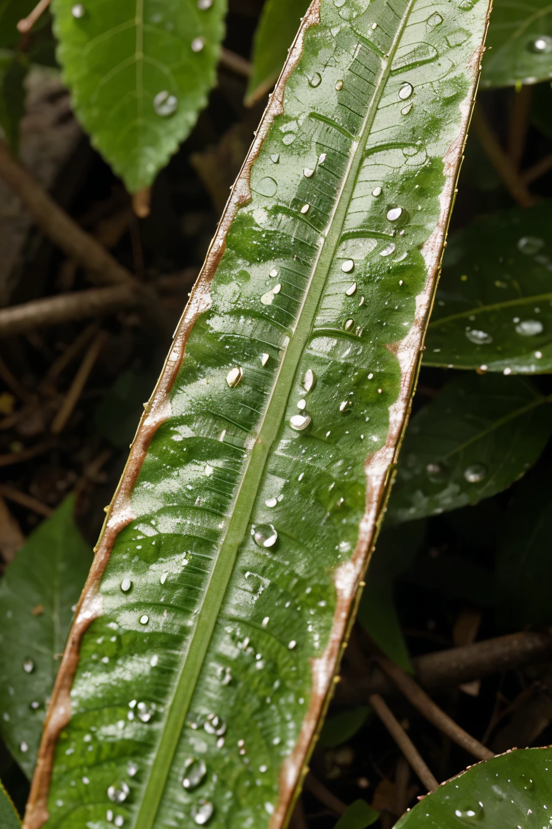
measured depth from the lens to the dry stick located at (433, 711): 24 cm
